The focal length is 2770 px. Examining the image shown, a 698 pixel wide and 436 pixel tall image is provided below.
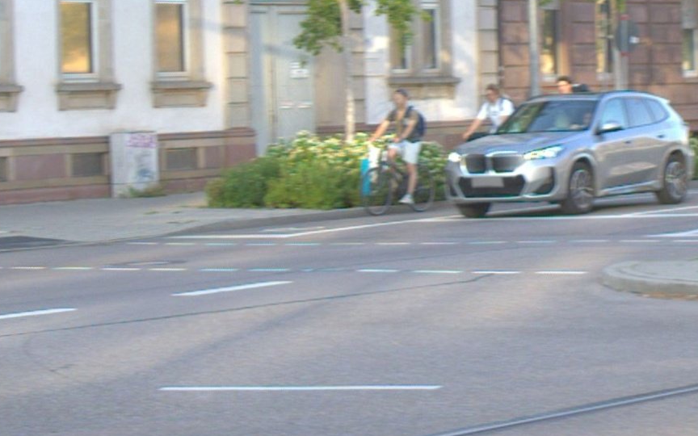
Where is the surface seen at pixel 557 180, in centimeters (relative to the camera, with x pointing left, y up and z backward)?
(-273, 49, -3635)

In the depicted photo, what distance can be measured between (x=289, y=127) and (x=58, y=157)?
680 centimetres

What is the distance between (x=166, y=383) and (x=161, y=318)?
197 inches

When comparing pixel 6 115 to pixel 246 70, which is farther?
pixel 246 70

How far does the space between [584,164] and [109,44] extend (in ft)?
35.7

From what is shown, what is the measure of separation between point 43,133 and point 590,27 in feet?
55.8

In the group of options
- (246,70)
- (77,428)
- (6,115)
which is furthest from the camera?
(246,70)

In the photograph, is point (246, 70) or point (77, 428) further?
point (246, 70)

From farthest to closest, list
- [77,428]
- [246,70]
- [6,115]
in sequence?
1. [246,70]
2. [6,115]
3. [77,428]

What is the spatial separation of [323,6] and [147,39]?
5.66m

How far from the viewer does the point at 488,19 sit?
53.1 m

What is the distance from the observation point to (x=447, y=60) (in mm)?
51909

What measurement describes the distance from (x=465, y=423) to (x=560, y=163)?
78.0ft

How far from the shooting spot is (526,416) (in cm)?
1298

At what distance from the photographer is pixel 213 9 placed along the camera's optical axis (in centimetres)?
4627

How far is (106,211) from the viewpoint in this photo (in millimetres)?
39232

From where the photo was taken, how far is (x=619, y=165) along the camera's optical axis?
37.1m

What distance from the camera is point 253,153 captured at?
46808 millimetres

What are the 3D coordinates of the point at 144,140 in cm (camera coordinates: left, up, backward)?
(327, 124, -4414)

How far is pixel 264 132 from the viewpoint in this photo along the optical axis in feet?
154

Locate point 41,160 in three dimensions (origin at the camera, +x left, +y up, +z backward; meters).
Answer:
(4.72, 0.88, -42.42)

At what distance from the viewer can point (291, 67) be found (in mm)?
48589
